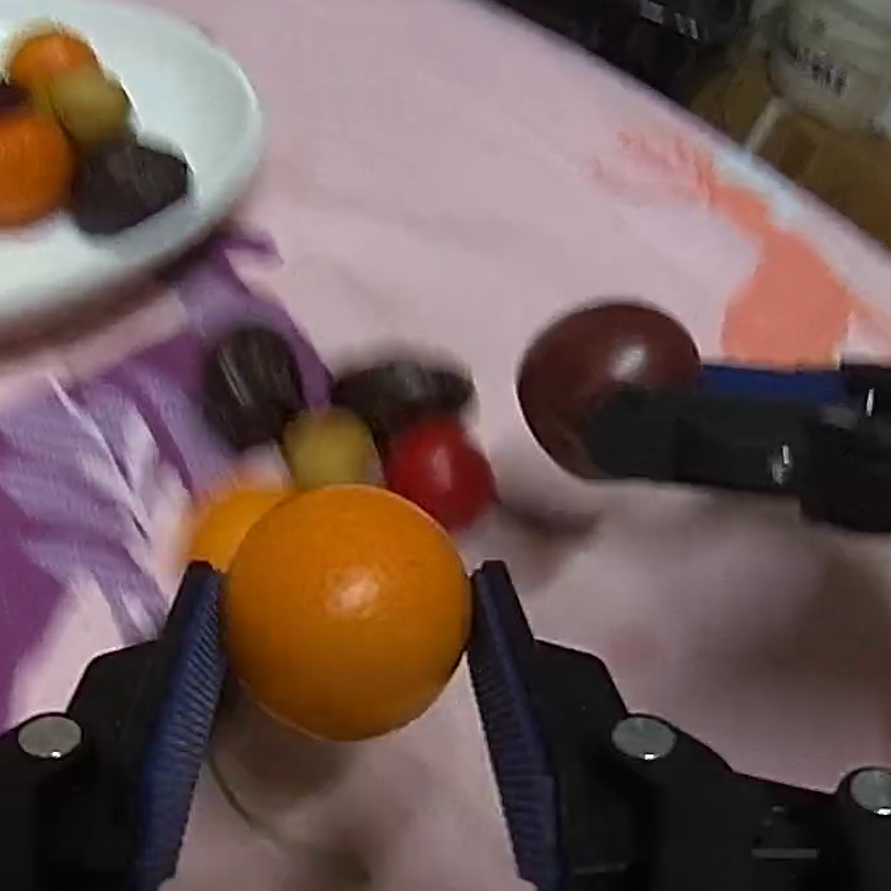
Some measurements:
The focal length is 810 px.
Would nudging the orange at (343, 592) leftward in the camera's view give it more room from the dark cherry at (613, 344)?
yes
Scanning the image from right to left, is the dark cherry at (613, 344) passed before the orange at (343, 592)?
yes
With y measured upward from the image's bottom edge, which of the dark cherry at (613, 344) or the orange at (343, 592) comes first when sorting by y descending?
the dark cherry
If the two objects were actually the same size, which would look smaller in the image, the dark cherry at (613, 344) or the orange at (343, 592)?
the dark cherry
